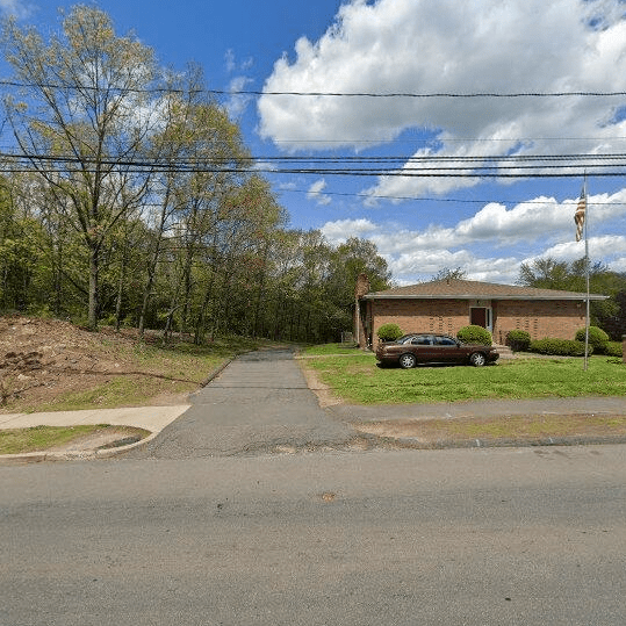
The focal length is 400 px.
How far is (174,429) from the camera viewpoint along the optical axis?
8095mm

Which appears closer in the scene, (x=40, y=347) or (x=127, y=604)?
(x=127, y=604)

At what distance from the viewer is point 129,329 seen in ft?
86.0

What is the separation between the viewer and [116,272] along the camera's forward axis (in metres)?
22.9

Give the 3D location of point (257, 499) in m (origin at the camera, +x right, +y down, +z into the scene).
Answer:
(-0.66, 2.23, 4.78)

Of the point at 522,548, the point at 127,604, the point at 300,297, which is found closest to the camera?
the point at 127,604

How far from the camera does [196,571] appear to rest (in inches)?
132

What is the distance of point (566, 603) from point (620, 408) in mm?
8017

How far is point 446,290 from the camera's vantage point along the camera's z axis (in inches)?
935

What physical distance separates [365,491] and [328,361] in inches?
584

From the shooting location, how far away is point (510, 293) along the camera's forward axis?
77.6 feet

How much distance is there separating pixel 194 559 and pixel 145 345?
1768cm

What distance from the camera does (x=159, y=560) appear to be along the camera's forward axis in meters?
3.55

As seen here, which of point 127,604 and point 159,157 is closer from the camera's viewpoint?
point 127,604

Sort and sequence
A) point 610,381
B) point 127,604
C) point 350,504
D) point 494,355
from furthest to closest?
1. point 494,355
2. point 610,381
3. point 350,504
4. point 127,604

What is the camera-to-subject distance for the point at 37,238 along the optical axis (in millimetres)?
21150

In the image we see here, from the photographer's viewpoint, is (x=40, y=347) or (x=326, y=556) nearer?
(x=326, y=556)

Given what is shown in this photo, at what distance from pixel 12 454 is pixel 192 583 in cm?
533

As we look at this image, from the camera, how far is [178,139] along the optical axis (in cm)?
2064

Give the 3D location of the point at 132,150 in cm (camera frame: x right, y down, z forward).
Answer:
(-858, -776, 1974)

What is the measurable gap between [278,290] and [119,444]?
115ft

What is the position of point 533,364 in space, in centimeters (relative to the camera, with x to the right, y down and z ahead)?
(940, 218, 1681)

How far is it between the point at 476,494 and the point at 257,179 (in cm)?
2494
